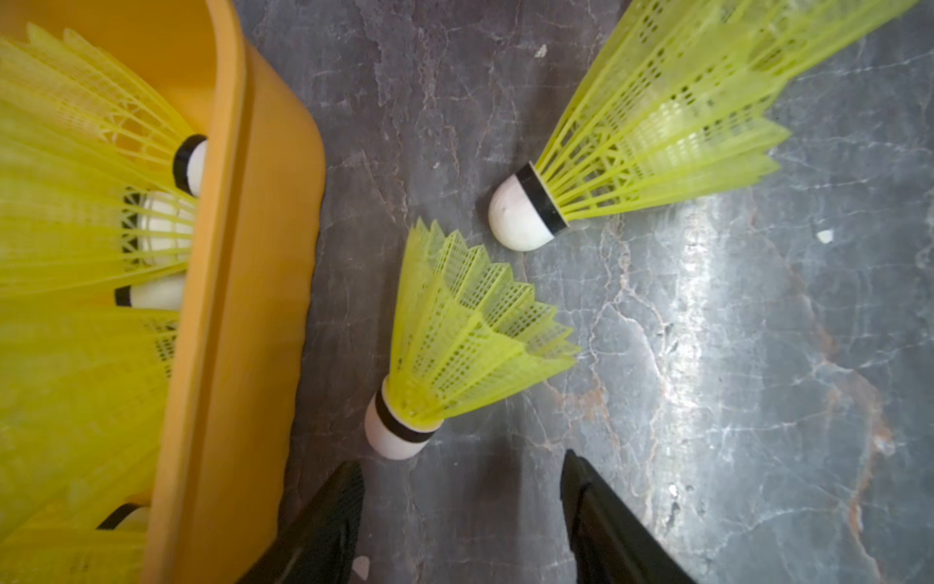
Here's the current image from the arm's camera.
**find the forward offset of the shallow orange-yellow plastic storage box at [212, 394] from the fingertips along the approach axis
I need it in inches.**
Roughly 0.3 in

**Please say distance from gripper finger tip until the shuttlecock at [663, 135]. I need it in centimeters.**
Roughly 10.8 cm

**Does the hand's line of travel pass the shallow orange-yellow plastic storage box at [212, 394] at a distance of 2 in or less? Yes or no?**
No

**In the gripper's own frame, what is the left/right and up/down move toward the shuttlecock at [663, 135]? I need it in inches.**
2.3 in right and 3.3 in up

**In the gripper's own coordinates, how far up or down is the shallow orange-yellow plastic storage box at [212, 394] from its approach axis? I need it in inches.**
0.9 in up

